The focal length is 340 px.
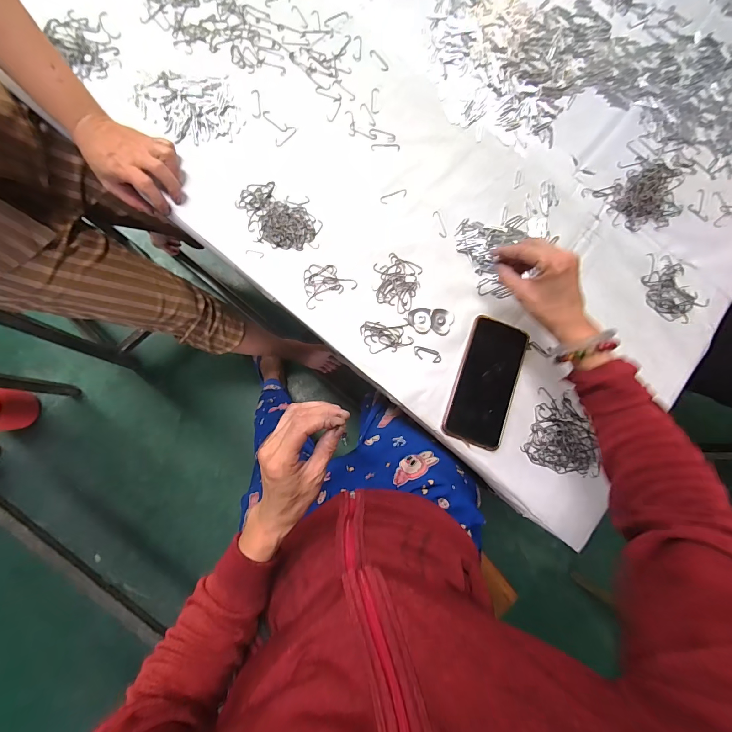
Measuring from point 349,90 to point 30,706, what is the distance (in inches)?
71.45

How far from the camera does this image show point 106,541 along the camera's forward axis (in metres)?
1.047

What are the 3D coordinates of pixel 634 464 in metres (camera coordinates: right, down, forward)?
(0.253, 0.093, 0.322)

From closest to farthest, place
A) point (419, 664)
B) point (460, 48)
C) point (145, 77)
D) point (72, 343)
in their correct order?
point (419, 664) → point (145, 77) → point (460, 48) → point (72, 343)

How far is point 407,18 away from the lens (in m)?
0.538

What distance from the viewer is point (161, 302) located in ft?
2.184

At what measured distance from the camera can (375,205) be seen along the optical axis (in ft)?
1.603

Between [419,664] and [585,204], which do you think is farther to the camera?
[585,204]

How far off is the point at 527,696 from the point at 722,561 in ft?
0.607

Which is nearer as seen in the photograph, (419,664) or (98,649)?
(419,664)

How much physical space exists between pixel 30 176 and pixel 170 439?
32.05 inches

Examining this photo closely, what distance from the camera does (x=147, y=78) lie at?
0.485 m

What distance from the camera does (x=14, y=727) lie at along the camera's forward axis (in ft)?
3.264

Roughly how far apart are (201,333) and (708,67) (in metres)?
1.045

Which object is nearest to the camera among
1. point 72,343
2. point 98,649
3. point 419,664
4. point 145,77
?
point 419,664

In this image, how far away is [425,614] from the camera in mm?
234

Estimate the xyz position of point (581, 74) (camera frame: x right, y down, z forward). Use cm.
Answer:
(34.6, -46.8, 54.8)

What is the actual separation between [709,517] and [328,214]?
0.514 metres

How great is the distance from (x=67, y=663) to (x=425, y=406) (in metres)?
1.515

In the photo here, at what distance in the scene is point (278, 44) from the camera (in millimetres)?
512

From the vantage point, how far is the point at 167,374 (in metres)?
1.150

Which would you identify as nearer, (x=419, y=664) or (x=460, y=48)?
(x=419, y=664)

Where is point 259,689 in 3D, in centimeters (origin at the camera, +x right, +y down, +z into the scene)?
(-7.3, 22.2, 23.4)
